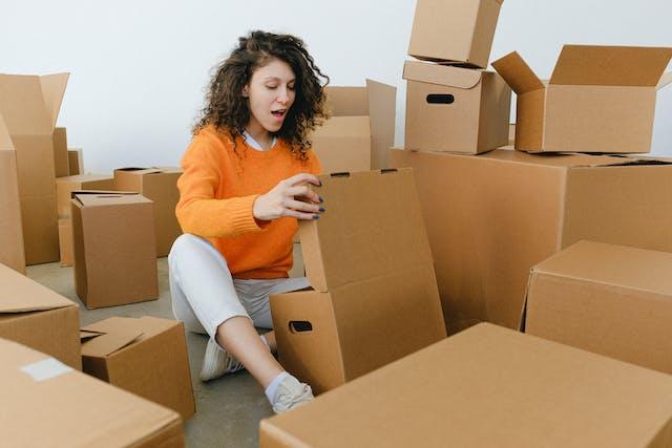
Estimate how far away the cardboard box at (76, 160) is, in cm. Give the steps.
Endpoints: (75, 148), (76, 175)
True span ≈ 11.7 cm
Span in the image = √((76 − 75)² + (175 − 148)²) = 27 px
Focal length ≈ 590 px
Depth = focal length × true span ÷ span in the image = 590 × 11.7 ÷ 27 = 255.7 cm
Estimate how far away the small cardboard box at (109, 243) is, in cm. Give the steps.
Endpoints: (114, 192), (114, 306)
True span ≈ 32.7 cm
Span in the image = 306 − 192 = 114 px
Depth = focal length × true span ÷ span in the image = 590 × 32.7 ÷ 114 = 169.2 cm
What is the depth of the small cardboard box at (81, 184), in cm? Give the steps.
Endpoints: (55, 186), (114, 187)
True span ≈ 22.2 cm
Span in the image = √((114 − 55)² + (187 − 186)²) = 59 px
Depth = focal length × true span ÷ span in the image = 590 × 22.2 ÷ 59 = 222.0 cm
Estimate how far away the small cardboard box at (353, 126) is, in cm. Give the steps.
Endpoints: (368, 79), (367, 170)
True span ≈ 31.7 cm
Span in the image = √((368 − 367)² + (170 − 79)²) = 91 px
Depth = focal length × true span ÷ span in the image = 590 × 31.7 ÷ 91 = 205.5 cm
